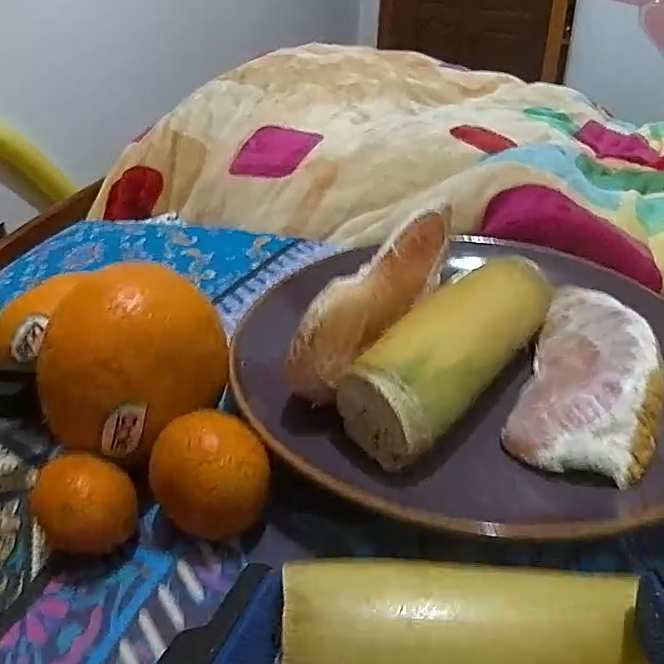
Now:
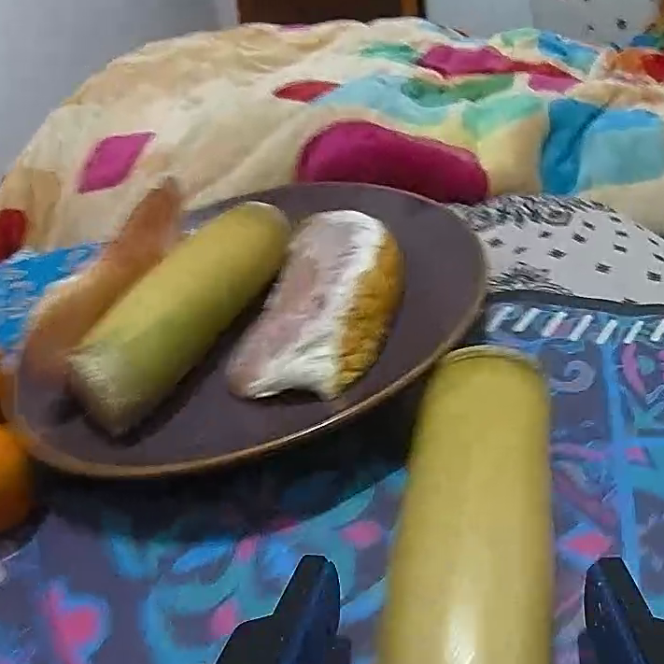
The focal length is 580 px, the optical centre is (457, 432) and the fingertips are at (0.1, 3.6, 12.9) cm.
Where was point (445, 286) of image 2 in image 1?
out of view
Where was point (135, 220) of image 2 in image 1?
[406, 241]
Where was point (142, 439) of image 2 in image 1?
[417, 481]
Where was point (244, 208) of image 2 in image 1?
[516, 264]
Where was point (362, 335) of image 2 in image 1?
[650, 433]
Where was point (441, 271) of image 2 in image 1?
out of view
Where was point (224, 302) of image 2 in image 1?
[500, 357]
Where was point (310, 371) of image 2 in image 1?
[606, 457]
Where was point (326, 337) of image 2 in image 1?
[622, 427]
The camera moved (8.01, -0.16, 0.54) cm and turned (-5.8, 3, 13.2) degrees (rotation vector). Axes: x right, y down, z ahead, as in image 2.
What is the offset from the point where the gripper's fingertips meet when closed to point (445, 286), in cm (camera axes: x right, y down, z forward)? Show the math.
Same point in image 1: out of view, so can't triangulate
Depth ≈ 20.1 cm
Right of the camera ≈ -0.5 cm
Down from the camera ≈ -5.2 cm
From the fingertips = (right, down, depth) − fingertips = (-0.5, -5.2, 20.1) − (0.1, 3.6, 12.9) = (-0.6, -8.8, 7.2) cm
Is that point where the fingertips would close? no
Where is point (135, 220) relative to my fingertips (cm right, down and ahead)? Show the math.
Same point in image 1: (406, 241)
Lens distortion: too large to triangulate
Depth ≈ 18.8 cm
Right of the camera ≈ -12.4 cm
Down from the camera ≈ -8.2 cm
From the fingertips = (right, down, depth) − fingertips = (-12.4, -8.2, 18.8) − (0.1, 3.6, 12.9) = (-12.5, -11.8, 5.9) cm
Is that point where the fingertips would close? no
